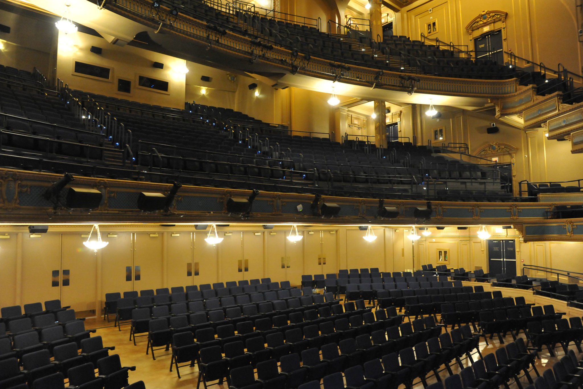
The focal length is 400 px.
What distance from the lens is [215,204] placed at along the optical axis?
29.1 feet

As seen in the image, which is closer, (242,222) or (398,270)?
(242,222)

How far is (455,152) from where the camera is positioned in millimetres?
17469

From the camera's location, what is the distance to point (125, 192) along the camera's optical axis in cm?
743

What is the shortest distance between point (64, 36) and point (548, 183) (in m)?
19.6

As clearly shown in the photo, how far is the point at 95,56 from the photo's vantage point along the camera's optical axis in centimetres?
1505

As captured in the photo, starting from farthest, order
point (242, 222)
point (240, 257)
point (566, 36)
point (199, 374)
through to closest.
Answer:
point (566, 36), point (240, 257), point (242, 222), point (199, 374)

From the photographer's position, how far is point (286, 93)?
20984mm

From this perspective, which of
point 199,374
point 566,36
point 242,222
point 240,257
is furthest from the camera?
point 566,36

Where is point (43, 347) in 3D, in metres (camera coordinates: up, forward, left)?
(-2.25, 5.91, 3.64)

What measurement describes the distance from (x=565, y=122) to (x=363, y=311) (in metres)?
12.2

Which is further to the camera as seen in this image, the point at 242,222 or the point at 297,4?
the point at 297,4

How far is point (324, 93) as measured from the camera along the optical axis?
2131cm

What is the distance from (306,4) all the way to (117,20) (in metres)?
11.8

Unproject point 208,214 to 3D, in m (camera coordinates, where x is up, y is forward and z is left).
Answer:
(-0.43, 8.75, 1.80)

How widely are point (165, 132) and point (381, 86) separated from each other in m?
10.7

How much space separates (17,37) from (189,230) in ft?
31.7

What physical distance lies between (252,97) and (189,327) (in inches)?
587

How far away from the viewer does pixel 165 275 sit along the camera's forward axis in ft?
38.4

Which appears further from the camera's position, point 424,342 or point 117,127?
point 117,127

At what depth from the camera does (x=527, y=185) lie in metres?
16.8

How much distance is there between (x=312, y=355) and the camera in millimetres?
5629

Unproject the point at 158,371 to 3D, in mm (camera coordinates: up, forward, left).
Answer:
(-2875, 6543, 2161)
